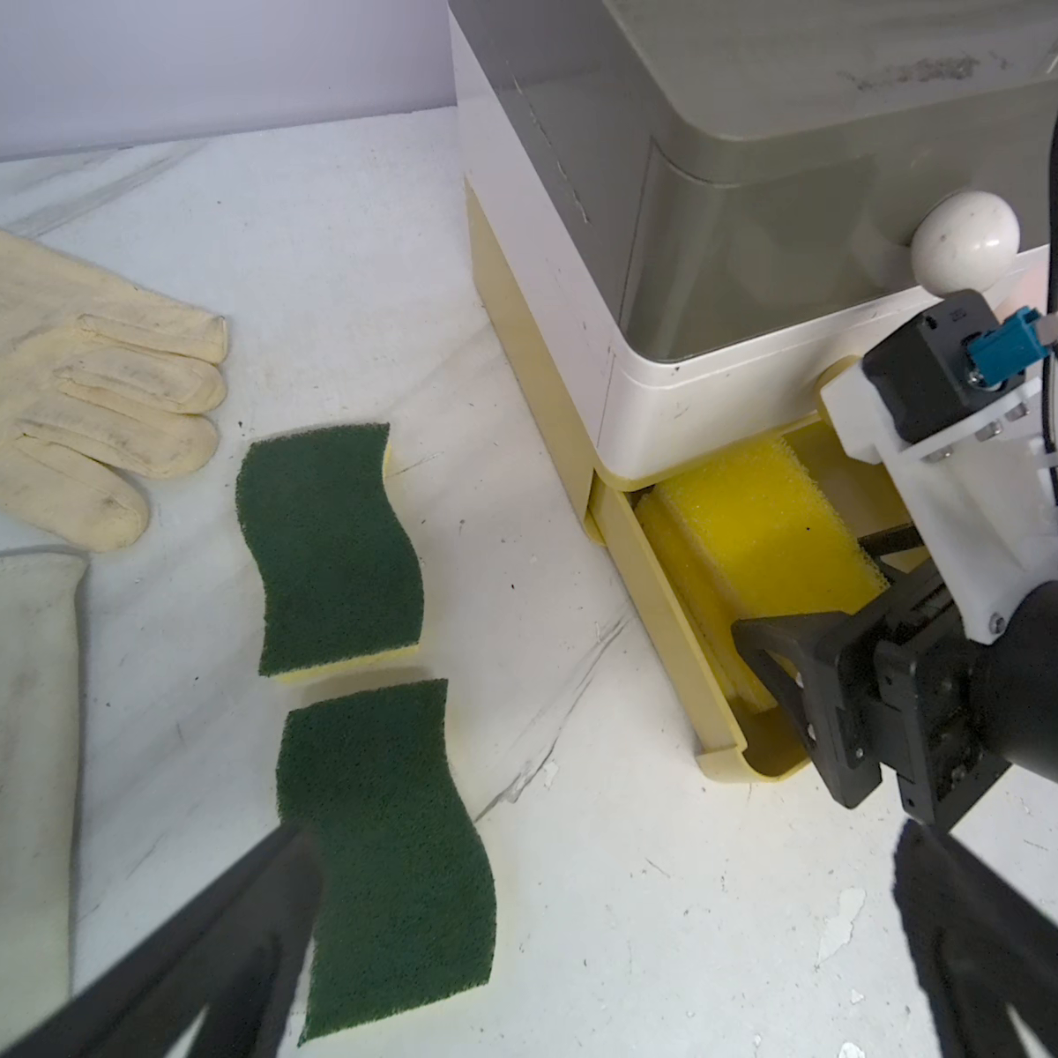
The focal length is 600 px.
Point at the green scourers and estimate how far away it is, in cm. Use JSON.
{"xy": [332, 549], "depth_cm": 27.8}
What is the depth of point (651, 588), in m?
0.267
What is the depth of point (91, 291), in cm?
33.7
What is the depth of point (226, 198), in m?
0.383
